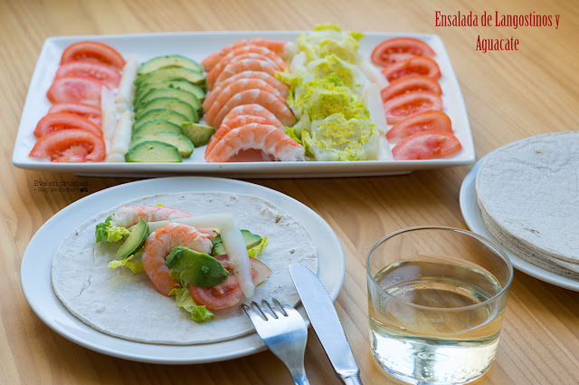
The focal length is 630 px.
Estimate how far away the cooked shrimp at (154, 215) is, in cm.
195.2
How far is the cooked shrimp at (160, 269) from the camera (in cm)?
178.4
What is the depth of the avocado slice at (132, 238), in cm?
184.2
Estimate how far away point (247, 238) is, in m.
1.854
